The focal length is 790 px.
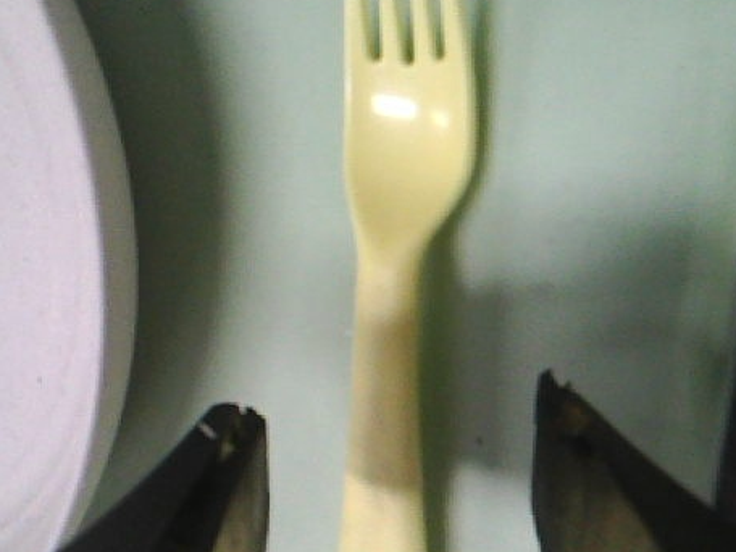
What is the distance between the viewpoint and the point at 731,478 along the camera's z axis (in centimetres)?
13.4

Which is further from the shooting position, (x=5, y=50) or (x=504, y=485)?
(x=5, y=50)

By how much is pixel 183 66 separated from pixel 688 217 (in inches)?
3.99

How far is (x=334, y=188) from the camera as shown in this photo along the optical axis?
15.3 cm

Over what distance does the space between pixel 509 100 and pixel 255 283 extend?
0.064 m

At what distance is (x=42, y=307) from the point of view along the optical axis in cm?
18.8

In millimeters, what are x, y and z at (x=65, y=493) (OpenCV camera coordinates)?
(-62, 45, 168)

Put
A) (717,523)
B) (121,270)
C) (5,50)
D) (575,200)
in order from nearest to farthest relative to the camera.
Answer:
(717,523) → (575,200) → (121,270) → (5,50)

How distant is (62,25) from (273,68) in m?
0.040

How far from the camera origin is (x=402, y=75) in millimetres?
141

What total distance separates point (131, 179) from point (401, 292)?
6.7 cm

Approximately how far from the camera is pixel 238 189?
16.2 cm

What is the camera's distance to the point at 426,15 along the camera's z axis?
0.454 feet

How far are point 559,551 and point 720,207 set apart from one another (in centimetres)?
5.9

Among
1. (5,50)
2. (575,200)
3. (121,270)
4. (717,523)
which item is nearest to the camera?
(717,523)

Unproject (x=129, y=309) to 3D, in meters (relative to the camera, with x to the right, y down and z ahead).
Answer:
(-0.048, 0.007, 0.161)

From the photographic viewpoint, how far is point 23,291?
0.189m

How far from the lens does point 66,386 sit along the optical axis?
0.614 feet

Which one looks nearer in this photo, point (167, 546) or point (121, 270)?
point (167, 546)

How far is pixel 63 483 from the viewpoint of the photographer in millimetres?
173

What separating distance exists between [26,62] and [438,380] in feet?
0.376

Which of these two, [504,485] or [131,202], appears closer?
[504,485]

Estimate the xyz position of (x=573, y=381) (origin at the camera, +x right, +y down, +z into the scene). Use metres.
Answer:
(0.036, 0.019, 0.141)
